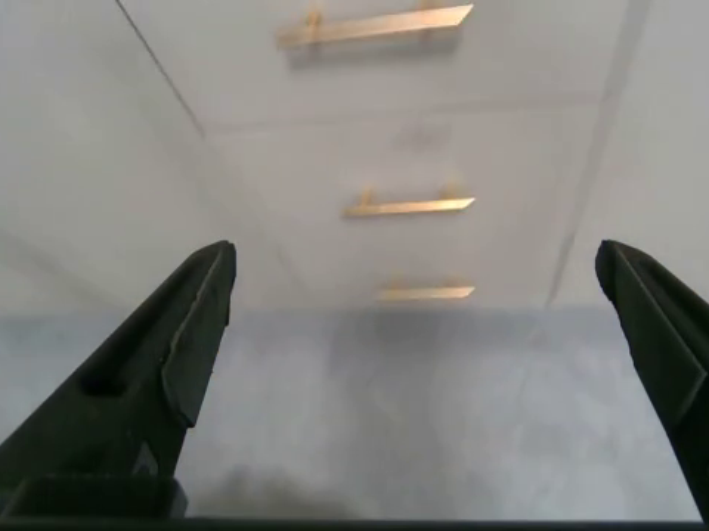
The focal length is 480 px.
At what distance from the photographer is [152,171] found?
0.556 metres

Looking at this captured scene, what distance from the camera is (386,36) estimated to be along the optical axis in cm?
38.5

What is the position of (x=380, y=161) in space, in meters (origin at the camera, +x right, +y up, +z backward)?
(0.027, 0.110, -0.514)

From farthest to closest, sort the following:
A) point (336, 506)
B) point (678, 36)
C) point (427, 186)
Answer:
point (336, 506) → point (427, 186) → point (678, 36)

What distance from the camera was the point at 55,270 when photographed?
801 mm

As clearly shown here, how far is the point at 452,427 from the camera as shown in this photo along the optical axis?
2.742 feet

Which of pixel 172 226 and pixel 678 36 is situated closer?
pixel 678 36

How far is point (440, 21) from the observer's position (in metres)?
0.366

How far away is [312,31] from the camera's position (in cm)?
38.5

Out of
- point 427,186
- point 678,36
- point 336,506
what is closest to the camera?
point 678,36

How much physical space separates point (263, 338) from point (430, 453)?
40.7 cm

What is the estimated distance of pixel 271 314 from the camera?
895 mm

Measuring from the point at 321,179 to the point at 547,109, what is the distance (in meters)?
0.246

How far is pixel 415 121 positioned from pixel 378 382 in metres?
0.566

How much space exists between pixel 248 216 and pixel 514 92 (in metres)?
0.350

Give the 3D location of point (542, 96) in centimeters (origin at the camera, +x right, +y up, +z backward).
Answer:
(17.0, 15.3, -42.6)

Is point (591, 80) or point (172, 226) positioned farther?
point (172, 226)

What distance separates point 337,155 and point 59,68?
25.9 cm

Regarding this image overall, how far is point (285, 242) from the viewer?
669 millimetres

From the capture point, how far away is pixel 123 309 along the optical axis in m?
0.925

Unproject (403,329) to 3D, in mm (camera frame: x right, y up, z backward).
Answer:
(96, -126, -943)

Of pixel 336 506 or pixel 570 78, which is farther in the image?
pixel 336 506

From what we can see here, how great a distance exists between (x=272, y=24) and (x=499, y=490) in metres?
0.747
